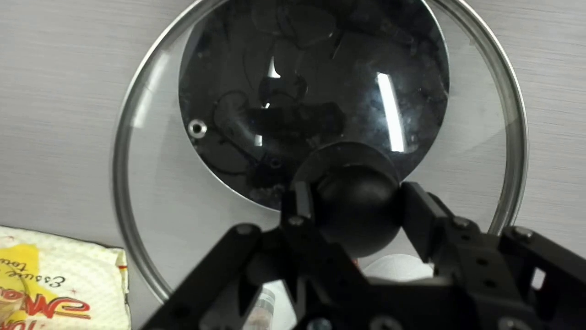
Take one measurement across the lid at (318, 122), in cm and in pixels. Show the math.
True size ~ 24.9 cm
Endpoints: (112, 163), (517, 83)
Apparent size = sqrt((517 - 112)**2 + (163 - 83)**2) = 413 px
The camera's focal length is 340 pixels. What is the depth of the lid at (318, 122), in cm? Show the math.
Distance = focal length * true size / apparent size = 340 * 24.9 / 413 = 20.5 cm
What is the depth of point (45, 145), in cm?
46.2
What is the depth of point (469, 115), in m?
0.41
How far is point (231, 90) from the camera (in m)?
0.20
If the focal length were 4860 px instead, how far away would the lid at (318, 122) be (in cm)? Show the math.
Distance = focal length * true size / apparent size = 4860 * 24.9 / 413 = 293.0 cm
